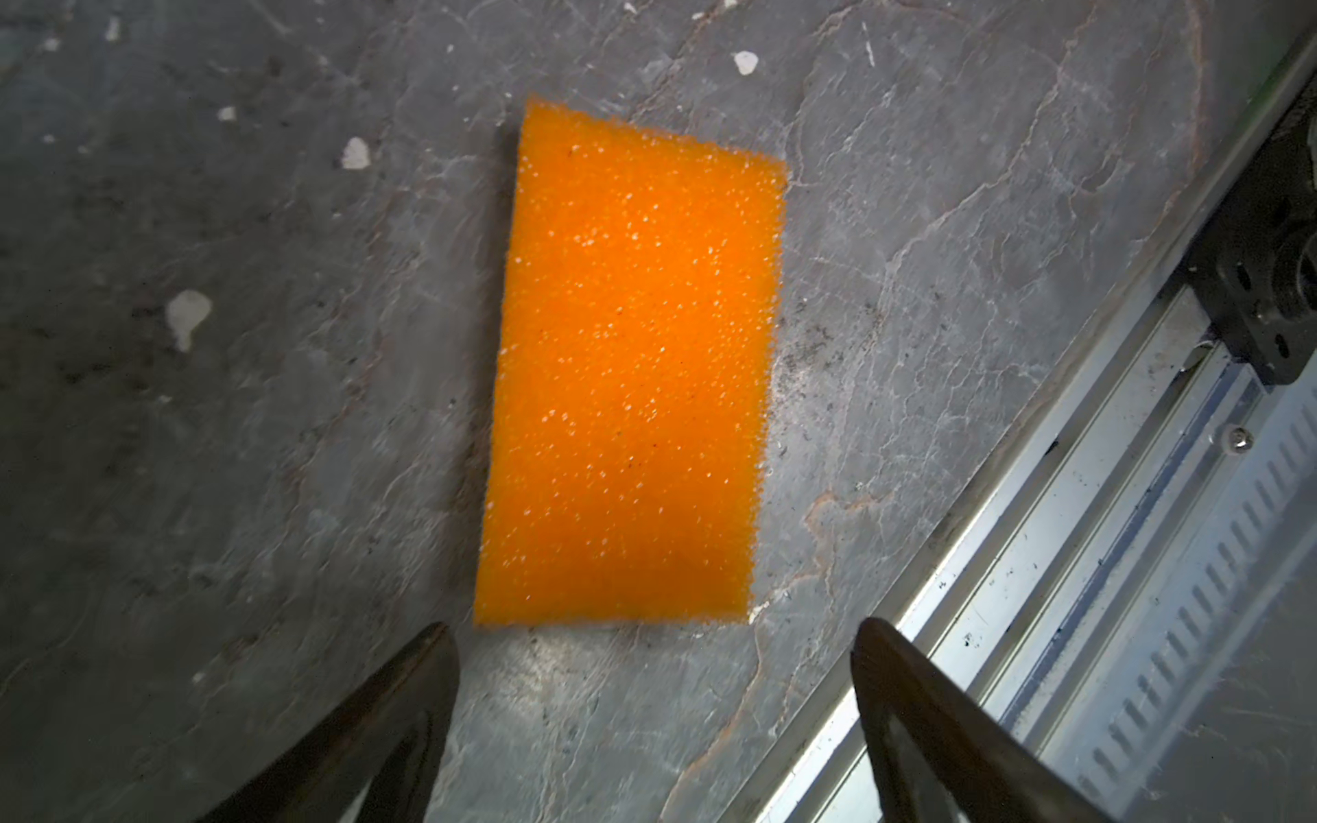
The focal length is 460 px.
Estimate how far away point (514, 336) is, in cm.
10.6
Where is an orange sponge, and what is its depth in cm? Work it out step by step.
Location: (632, 372)
Endpoints: (497, 362), (770, 387)
Size in the image = √((770 - 497)² + (387 - 362)²) = 274 px
Actual size ≈ 6.8 cm
Distance = focal length · actual size / size in the image = 460 · 6.8 / 274 = 11.4 cm
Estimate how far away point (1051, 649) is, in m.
0.172
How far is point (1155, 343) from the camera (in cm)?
18.6
